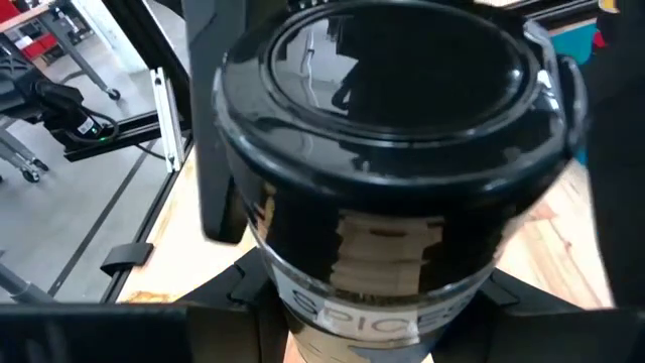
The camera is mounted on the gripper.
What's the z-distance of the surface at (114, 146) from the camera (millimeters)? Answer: About 583 millimeters from the camera.
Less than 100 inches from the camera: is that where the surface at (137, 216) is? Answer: yes
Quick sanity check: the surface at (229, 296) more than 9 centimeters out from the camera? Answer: no
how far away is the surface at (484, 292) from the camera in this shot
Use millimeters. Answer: It's 64 millimeters away.
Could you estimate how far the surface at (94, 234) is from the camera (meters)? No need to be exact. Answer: 1.89 meters or so.
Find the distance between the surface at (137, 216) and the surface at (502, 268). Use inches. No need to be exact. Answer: Close to 82 inches.
